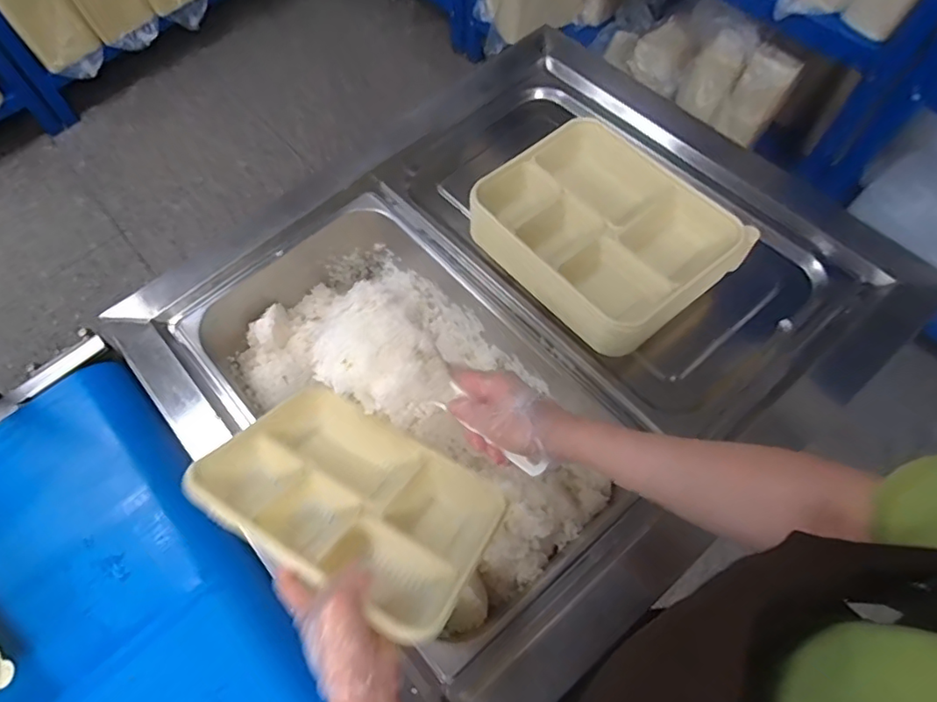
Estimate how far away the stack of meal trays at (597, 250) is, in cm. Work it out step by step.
Endpoints: (522, 151), (692, 303)
Real size ≈ 26.3 cm
Size in the image = sqrt((692 - 522)^2 + (303 - 151)^2) = 228 px
Focal length ≈ 560 px
Distance from the camera = focal length * real size / size in the image = 560 * 26.3 / 228 = 64.6 cm
